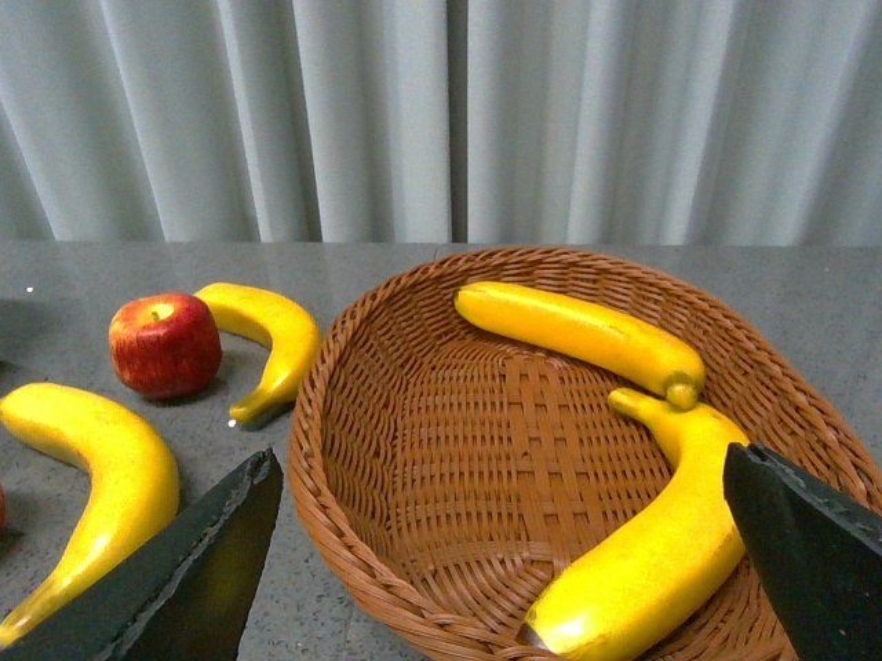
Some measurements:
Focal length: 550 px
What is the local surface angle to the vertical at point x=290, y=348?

83°

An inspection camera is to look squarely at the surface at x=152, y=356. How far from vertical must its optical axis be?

81°

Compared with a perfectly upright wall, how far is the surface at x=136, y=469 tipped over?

77°

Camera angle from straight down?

60°

